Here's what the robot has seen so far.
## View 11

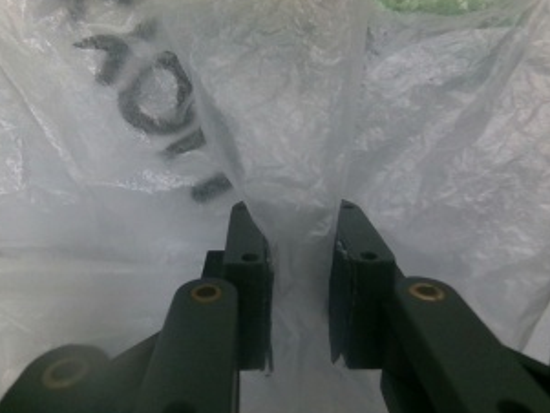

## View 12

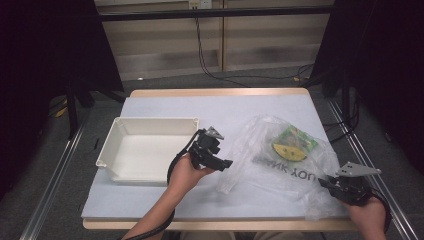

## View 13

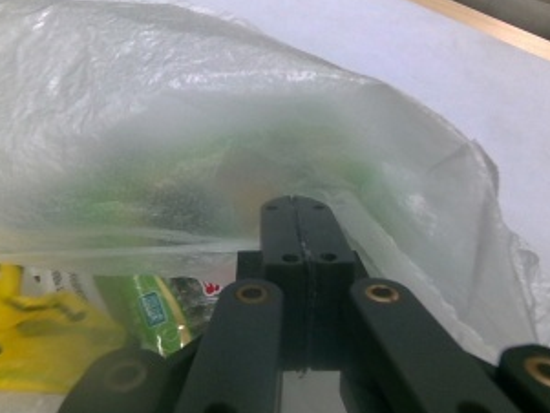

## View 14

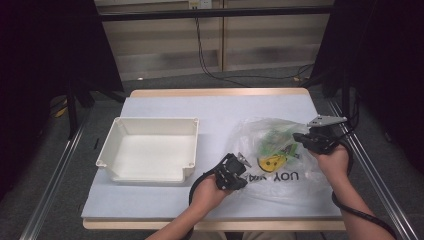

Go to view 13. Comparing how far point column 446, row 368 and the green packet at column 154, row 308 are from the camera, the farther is the green packet at column 154, row 308.
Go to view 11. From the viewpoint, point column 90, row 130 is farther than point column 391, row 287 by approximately 6.1 centimeters.
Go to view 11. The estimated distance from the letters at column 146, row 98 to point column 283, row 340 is 9.7 centimeters.
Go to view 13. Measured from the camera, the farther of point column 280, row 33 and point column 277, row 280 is point column 280, row 33.
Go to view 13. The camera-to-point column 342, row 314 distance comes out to 7.7 centimeters.
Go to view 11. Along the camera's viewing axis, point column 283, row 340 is 10.7 centimeters out.
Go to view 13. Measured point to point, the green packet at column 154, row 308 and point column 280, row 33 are 21.6 centimeters apart.
